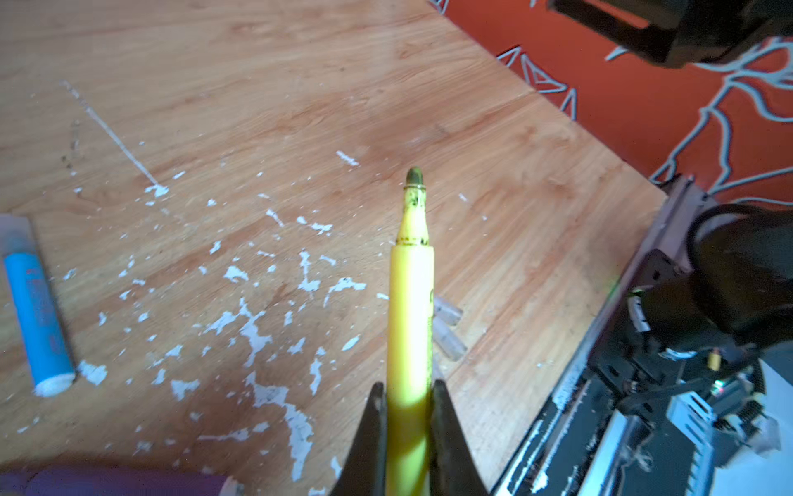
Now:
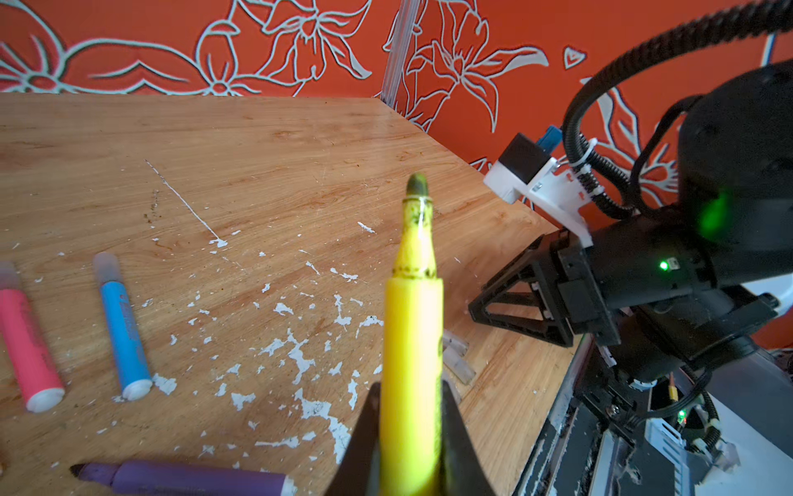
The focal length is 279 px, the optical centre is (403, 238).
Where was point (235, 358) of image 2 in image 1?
[176, 339]
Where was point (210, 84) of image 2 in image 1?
out of view
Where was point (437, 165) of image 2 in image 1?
[451, 62]
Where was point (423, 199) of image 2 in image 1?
moved
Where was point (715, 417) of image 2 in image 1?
[761, 390]
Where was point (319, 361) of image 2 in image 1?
[277, 337]
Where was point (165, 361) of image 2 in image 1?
[92, 346]
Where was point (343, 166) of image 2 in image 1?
[323, 72]
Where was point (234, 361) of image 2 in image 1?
[175, 342]
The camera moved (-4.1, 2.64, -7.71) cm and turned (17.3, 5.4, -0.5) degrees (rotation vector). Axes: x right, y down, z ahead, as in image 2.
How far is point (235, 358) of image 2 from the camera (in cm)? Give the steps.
Same point in image 1: (176, 339)
Lens distortion: small
Corrected for the turn = (176, 339) rotated by (-17.3, -5.4, 0.5) degrees = (75, 464)
Parallax in x = 75 - 235 = -160 px
Pixels from centre = 75 - 403 = -328 px
Depth = (focal length · move right - pixels from centre · move ahead) / parallax = (279 · (-4.1) - (-328) · (-7.71)) / (-160) = (-1143.9 - 2528.88) / (-160) = -3672.78 / (-160) = 23.0 cm
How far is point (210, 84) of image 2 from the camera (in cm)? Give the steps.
Same point in image 1: out of view, so can't triangulate
Depth ≈ 54.8 cm
